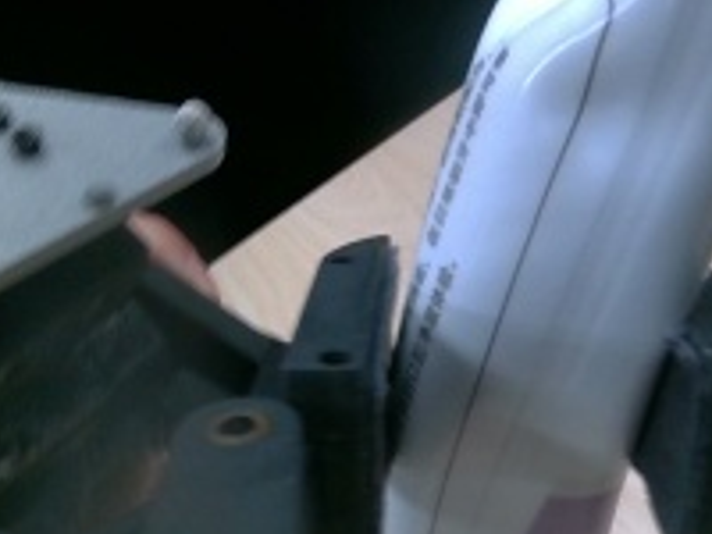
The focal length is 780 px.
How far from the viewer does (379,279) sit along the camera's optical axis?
0.10 m

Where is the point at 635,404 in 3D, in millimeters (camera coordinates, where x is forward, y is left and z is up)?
(85, -32, -16)

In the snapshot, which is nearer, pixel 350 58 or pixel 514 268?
pixel 514 268

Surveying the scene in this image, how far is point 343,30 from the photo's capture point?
1222mm

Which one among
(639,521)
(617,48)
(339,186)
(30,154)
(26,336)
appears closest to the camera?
(617,48)

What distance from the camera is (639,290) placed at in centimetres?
7.9

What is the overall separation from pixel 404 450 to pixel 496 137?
0.04 m

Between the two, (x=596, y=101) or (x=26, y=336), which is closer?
(x=596, y=101)

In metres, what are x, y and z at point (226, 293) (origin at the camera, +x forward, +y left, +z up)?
(0.530, 0.085, -0.018)

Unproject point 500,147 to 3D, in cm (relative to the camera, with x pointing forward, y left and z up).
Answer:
(7.8, -1.5, 1.2)

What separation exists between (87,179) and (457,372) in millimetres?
76

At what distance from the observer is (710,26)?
0.07 metres

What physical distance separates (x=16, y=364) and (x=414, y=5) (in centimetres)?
118.3

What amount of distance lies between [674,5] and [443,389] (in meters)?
0.05

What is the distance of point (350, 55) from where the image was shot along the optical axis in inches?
48.76

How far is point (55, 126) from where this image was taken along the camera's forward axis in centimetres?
13.3

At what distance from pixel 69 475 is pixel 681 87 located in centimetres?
12.3

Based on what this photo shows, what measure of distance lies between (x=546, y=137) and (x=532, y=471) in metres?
0.04

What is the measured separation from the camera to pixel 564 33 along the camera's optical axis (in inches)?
2.86

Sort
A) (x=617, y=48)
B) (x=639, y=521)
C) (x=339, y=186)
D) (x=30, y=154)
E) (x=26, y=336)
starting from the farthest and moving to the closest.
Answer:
1. (x=339, y=186)
2. (x=639, y=521)
3. (x=26, y=336)
4. (x=30, y=154)
5. (x=617, y=48)

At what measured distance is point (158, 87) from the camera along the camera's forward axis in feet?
3.88

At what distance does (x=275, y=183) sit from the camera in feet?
4.23

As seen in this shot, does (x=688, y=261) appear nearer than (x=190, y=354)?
Yes
